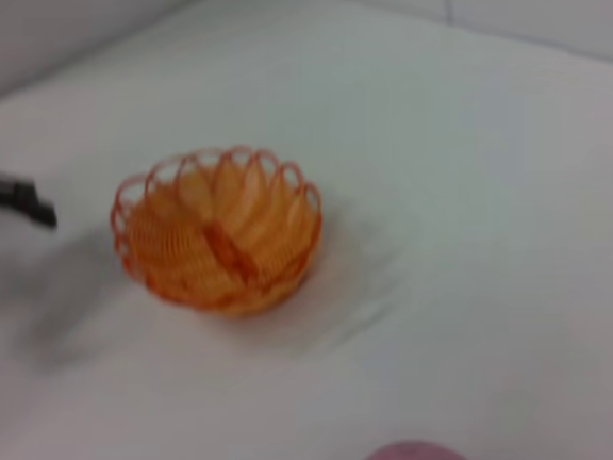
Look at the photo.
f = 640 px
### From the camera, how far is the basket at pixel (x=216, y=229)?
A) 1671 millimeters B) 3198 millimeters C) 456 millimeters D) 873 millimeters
C

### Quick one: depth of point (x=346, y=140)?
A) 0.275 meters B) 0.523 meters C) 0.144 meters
B

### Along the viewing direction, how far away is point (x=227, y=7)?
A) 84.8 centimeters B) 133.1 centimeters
A

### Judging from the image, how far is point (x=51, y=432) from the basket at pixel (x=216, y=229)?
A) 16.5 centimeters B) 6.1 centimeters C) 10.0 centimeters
A

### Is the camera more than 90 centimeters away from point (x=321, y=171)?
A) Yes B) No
B

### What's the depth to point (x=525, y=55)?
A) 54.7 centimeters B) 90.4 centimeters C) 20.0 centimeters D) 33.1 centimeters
A

